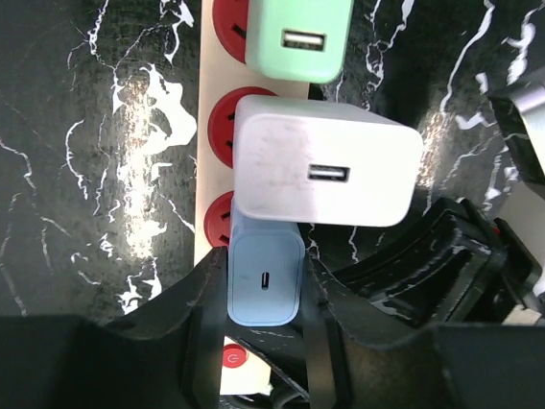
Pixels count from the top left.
1. How far back from the lens is the point at (356, 270)? Use cm.
Somewhere near 17.0 cm.
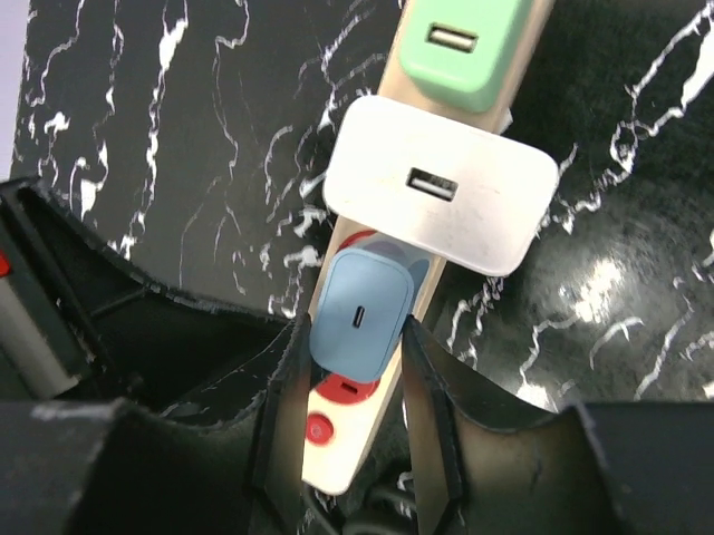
2. How far back from the lens is the point at (267, 54)? Use cm.
Somewhere near 21.3 cm.
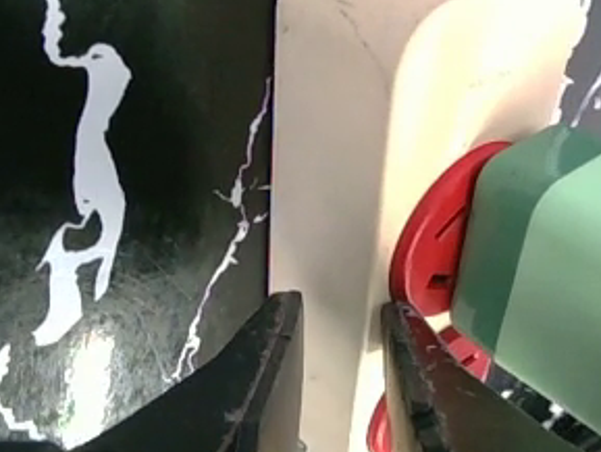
3. How far back from the lens is the point at (271, 78)? Use cm.
Somewhere near 14.0 cm.
